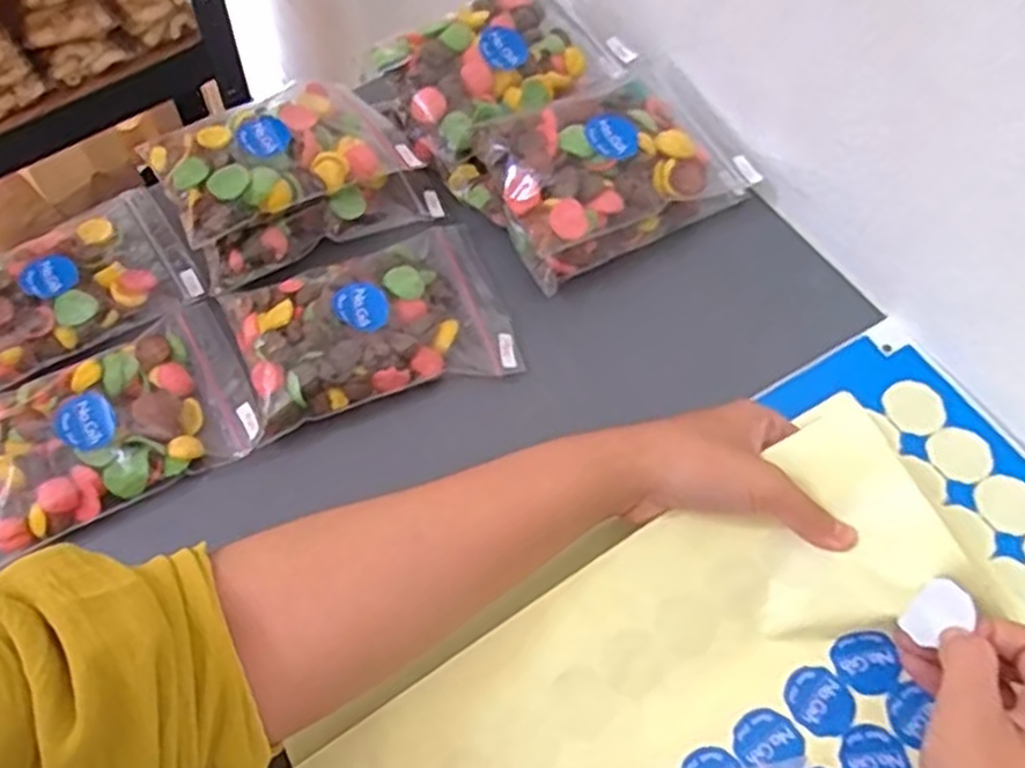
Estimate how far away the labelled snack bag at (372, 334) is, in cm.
44.8
